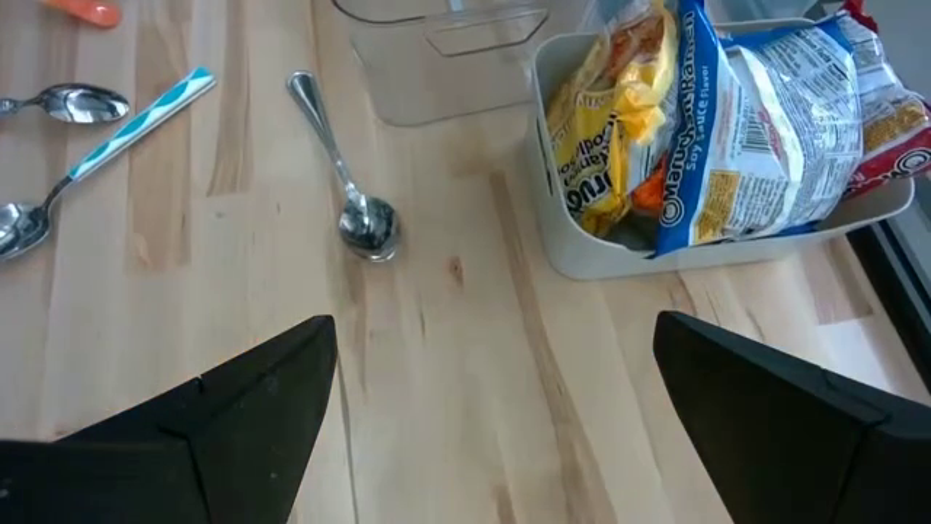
**Question:** Is the snack bag @ x=757, y=124 higher or lower than the gripper's aim point in the wrist camera, and by what distance? Report lengths in centimeters.
**Answer:** Up by 3.7cm.

**Question:** Which way should I jog the tool to line it up with the snack bag @ x=757, y=124, left or right?
**Answer:** Right.

**Question:** find the forward offset of the snack bag @ x=757, y=124 from the fingertips along the gripper's axis
Report lengths in centimeters.
**Answer:** 13.7cm.

